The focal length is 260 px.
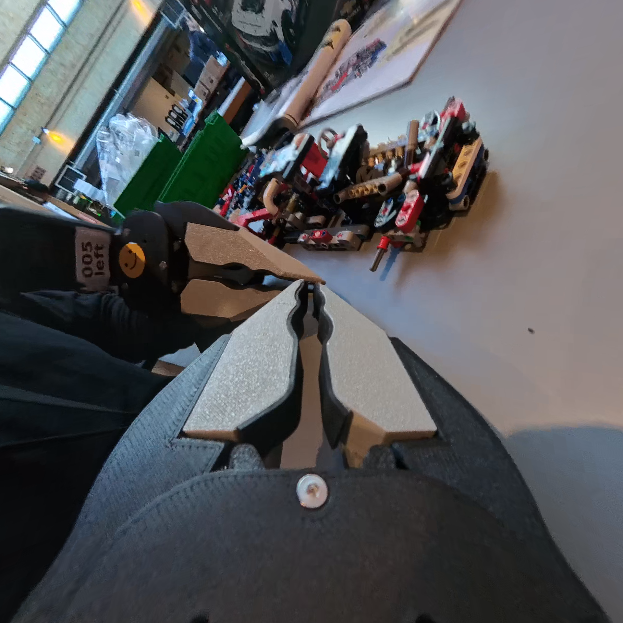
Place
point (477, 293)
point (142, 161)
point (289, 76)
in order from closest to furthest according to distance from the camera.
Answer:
point (477, 293) → point (289, 76) → point (142, 161)

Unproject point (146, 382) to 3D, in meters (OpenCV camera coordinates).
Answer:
(-0.187, 0.080, 0.296)

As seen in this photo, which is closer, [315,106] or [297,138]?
[297,138]

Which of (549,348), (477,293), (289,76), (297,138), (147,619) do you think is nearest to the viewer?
(147,619)

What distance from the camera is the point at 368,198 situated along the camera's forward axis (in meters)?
0.197

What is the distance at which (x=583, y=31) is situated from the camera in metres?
0.150

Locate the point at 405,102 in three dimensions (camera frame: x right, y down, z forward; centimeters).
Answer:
(9.1, -20.1, 25.1)

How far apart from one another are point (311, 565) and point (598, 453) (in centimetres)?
10.1

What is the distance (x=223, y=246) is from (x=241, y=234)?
0.60 inches

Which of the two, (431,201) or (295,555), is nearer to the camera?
(295,555)

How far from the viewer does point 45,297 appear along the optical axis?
31.1 cm

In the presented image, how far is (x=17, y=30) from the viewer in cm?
340.5

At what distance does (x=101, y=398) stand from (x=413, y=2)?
1.906ft

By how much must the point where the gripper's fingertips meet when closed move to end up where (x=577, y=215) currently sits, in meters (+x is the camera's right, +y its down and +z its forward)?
(0.117, -0.028, -0.038)

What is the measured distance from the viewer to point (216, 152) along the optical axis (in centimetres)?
62.8

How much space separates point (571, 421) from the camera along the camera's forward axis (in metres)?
0.090

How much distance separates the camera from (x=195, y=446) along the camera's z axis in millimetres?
61

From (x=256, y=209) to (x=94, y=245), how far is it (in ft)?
0.490

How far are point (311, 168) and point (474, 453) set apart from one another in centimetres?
23.7

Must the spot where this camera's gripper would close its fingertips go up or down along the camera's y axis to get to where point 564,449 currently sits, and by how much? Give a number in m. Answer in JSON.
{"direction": "down", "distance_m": 0.061}

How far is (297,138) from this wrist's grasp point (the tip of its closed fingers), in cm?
15.1

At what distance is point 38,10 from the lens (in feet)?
11.568

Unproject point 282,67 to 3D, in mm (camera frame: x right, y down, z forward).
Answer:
(-74, -628, 672)

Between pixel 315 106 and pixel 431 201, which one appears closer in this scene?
pixel 431 201

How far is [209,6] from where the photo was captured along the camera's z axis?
0.624m

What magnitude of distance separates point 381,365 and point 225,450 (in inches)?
1.98

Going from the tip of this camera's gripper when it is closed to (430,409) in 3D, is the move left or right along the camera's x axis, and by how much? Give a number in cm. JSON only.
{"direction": "right", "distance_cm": 3.2}
